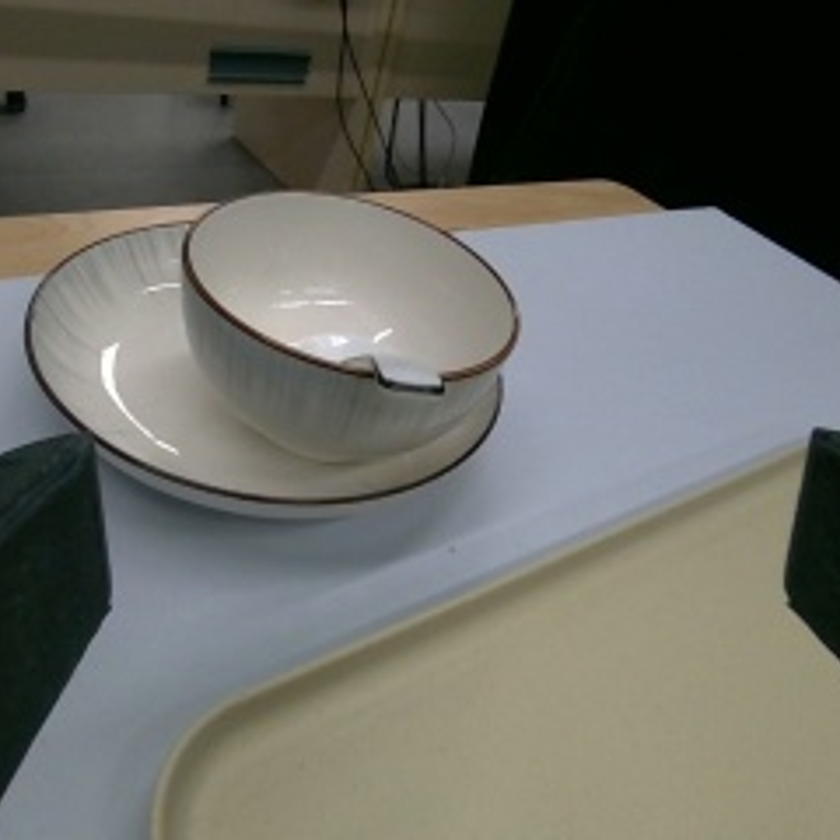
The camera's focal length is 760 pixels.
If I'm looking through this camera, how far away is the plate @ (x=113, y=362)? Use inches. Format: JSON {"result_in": 11.4}
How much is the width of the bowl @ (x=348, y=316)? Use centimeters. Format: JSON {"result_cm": 10.8}
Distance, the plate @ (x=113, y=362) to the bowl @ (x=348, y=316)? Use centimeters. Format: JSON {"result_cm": 9.1}
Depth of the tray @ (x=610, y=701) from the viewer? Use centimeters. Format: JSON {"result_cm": 23.2}
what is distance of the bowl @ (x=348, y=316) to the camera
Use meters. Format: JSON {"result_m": 0.299}
